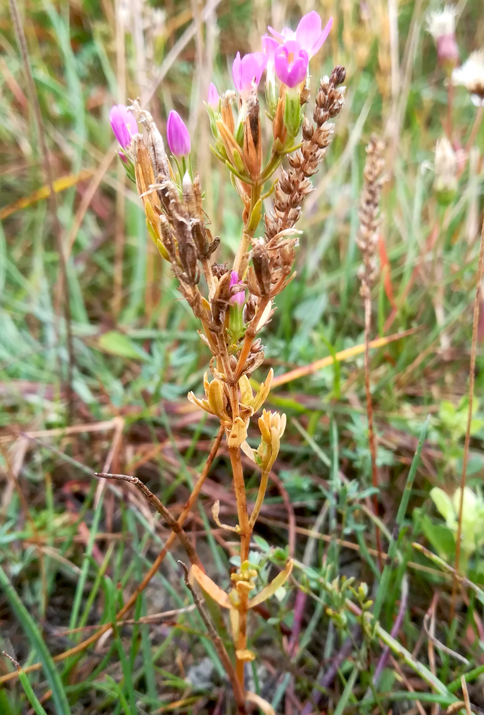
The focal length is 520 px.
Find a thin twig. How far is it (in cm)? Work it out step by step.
Position in the image: (160, 510)
Edges: (106, 472), (202, 568)
Span in the image = sqrt((202 - 106)^2 + (568 - 472)^2) = 136 px
Real span ≈ 2.9 cm
Depth = focal length * real span / span in the image = 520 * 2.9 / 136 = 11.1 cm
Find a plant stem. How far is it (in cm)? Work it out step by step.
Position in the image: (371, 413)
Edges: (366, 293), (379, 570)
Span in the image = sqrt((379 - 366)^2 + (570 - 293)^2) = 277 px
Real span ≈ 8.6 cm
Depth = focal length * real span / span in the image = 520 * 8.6 / 277 = 16.1 cm
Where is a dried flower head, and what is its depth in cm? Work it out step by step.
Position in the image: (371, 213)
Edges: (365, 296), (375, 136)
Span in the image = sqrt((375 - 365)^2 + (296 - 136)^2) = 160 px
Real span ≈ 4.8 cm
Depth = focal length * real span / span in the image = 520 * 4.8 / 160 = 15.6 cm
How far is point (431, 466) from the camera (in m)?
0.220
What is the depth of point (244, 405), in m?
0.106
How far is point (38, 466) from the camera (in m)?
0.229
